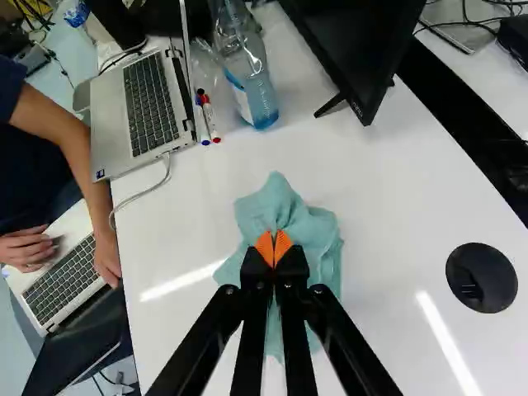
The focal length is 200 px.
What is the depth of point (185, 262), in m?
0.318
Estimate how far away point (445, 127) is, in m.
0.323
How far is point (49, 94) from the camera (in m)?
1.803
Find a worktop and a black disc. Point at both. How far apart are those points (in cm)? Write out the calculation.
Worktop: at (396, 198), depth ≈ 29.8 cm
Black disc: at (487, 269), depth ≈ 25.2 cm
Gap across the image ≈ 13.5 cm
Depth gap = 29.8 - 25.2 = 4.6 cm
Straight-line distance = √(gap across the image² + depth gap²) = √(13.5² + 4.6²) = 14.3 cm
